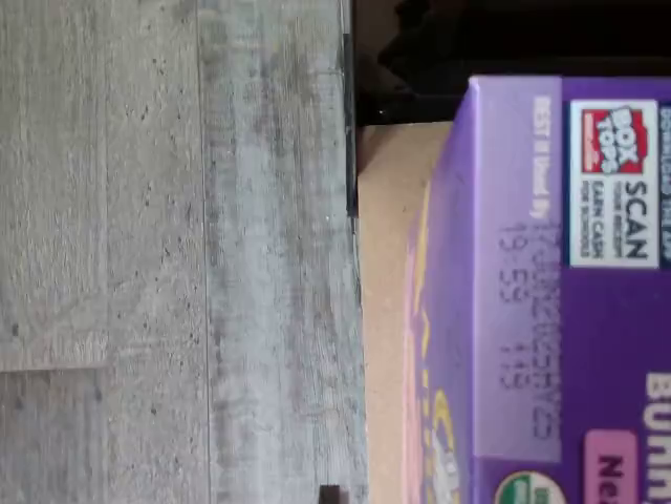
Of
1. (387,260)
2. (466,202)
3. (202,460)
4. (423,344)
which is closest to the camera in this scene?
(466,202)

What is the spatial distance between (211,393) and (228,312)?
0.05 metres

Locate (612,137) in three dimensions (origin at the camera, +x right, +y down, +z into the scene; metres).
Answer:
(0.040, -0.019, 0.094)

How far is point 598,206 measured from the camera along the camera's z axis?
0.09m

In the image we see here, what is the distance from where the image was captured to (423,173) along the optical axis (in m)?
0.30

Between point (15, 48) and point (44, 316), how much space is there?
0.16 metres

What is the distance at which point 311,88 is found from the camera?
380mm

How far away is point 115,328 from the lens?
36.6 cm

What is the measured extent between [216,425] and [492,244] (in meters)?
0.30

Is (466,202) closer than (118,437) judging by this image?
Yes

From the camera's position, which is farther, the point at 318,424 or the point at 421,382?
the point at 318,424

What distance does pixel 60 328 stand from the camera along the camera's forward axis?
1.202 ft

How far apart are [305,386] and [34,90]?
23.9cm

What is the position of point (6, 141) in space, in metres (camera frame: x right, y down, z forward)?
(-0.201, -0.072, 0.378)

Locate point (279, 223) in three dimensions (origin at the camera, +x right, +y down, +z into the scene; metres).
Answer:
(-0.039, -0.024, 0.372)

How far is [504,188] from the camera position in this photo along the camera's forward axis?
0.10 metres

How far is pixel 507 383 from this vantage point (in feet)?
0.30

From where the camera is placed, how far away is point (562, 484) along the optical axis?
0.09 meters

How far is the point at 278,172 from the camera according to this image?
0.38 metres

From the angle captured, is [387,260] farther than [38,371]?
No

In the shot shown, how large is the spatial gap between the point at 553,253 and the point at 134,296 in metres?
0.32

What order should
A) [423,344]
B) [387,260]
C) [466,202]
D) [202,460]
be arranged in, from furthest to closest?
[202,460] > [387,260] > [423,344] > [466,202]
